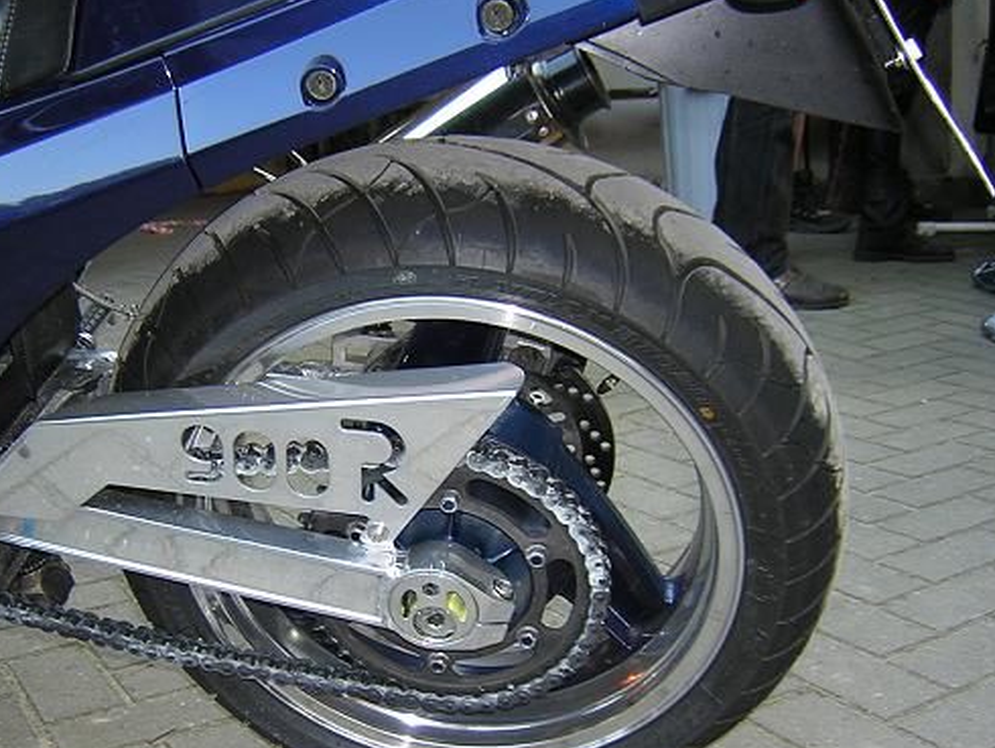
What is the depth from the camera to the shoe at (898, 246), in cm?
395.4
